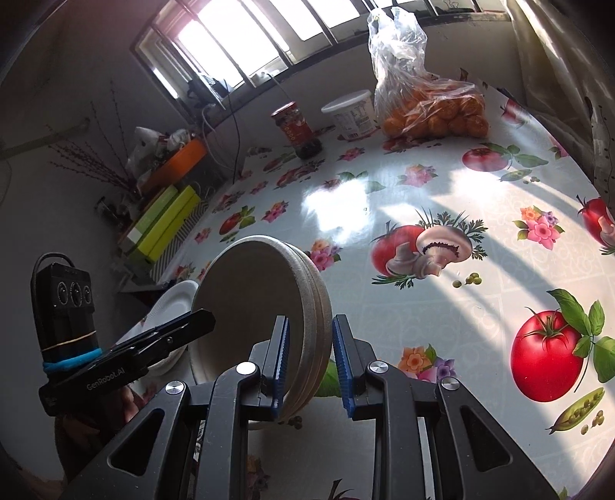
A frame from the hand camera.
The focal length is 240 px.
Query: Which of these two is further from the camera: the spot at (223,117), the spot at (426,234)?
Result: spot at (223,117)
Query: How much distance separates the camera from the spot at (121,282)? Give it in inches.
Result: 34.9
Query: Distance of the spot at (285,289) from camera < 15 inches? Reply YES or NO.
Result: YES
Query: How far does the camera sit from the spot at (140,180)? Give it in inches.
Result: 27.3
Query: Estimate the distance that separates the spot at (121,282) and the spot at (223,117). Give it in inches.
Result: 34.8
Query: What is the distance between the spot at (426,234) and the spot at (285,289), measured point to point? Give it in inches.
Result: 5.9
